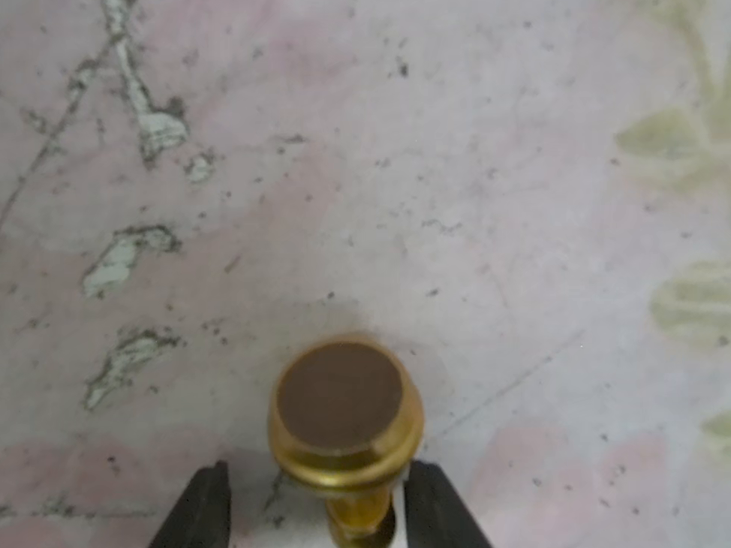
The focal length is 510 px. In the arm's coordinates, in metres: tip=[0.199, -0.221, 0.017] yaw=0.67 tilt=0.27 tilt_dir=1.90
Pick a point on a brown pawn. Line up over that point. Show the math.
Brown pawn: at (345, 415)
Where the gripper would land: (319, 498)
Error right in the image ~ 0.003 m
Error up in the image ~ 0.023 m
Image right, in the arm's axes = (cos(yaw), sin(yaw)) = (cos(0.67), sin(0.67)) = (0.784, 0.621)
Image up, in the arm's axes = (-sin(yaw), cos(yaw)) = (-0.621, 0.784)
Move = error right * image right + error up * image up = 0.003 * (0.784, 0.621) + 0.023 * (-0.621, 0.784) = (-0.012, 0.020) m
New position = tip + move = (0.199, -0.221) + (-0.012, 0.020) = (0.187, -0.201) m
Length of the move = sqrt((-0.012)**2 + 0.020**2) = 0.023 m
Lined up already (within 0.02 m)? 0.023 >= 0.02, so no
